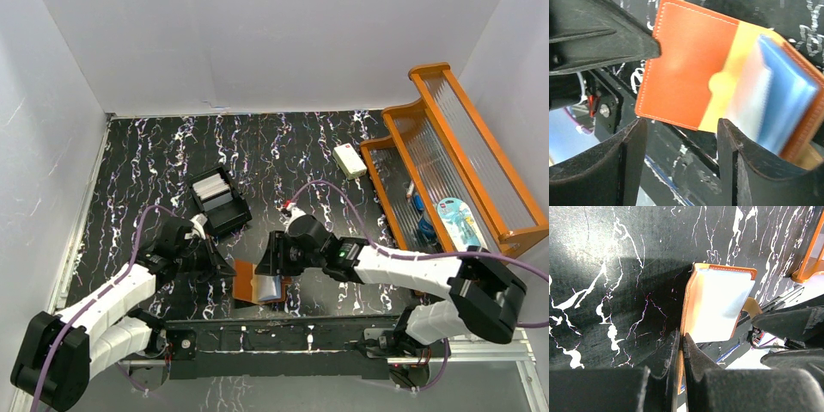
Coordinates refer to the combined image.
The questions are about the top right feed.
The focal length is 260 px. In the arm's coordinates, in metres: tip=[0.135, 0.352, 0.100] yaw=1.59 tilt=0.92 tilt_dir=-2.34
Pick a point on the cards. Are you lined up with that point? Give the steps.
Cards: at (776, 90)
Going straight down, the gripper lands at: (742, 99)
Offset right in the image ~ 0.031 m
Offset up in the image ~ 0.014 m
Image right, in the arm's axes = (cos(yaw), sin(yaw)) = (cos(1.59), sin(1.59)) = (-0.019, 1.000)
Image up, in the arm's axes = (-sin(yaw), cos(yaw)) = (-1.000, -0.019)
Move = offset right * image right + offset up * image up = 0.031 * (-0.019, 1.000) + 0.014 * (-1.000, -0.019) = (-0.015, 0.031) m
Goal = tip + move = (0.135, 0.352) + (-0.015, 0.031) = (0.120, 0.383) m
Length of the move = sqrt((-0.015)**2 + 0.031**2) = 0.034 m
Lined up (within 0.02 m)? 0.034 >= 0.02, so no
